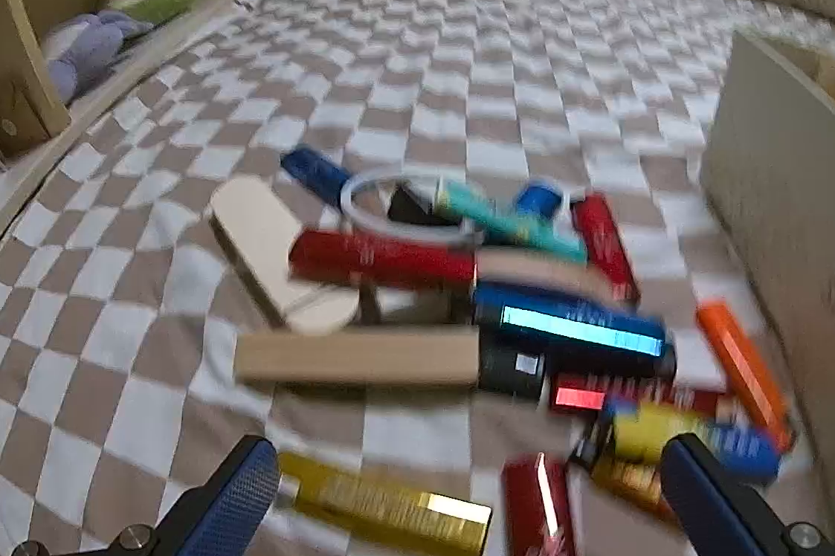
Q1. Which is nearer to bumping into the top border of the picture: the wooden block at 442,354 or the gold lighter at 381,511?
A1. the wooden block

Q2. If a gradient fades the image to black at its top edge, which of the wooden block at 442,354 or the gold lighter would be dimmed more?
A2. the wooden block

